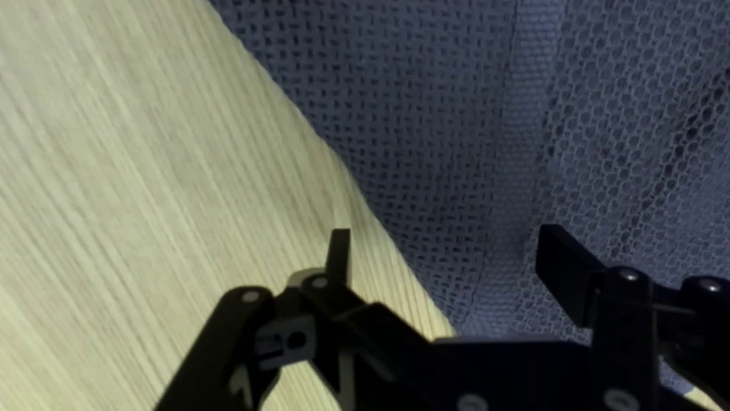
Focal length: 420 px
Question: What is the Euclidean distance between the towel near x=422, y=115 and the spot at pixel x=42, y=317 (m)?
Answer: That's roughly 0.186 metres.

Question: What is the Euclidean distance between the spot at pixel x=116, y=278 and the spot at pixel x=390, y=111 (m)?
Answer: That's roughly 0.138 metres.

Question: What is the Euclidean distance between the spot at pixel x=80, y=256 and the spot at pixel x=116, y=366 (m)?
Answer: That's roughly 0.061 metres.

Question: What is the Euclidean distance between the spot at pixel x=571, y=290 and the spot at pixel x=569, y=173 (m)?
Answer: That's roughly 0.053 metres.

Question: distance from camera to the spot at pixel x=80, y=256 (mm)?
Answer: Estimated at 173 millimetres.

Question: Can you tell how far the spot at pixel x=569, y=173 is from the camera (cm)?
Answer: Looks like 16.7 centimetres.

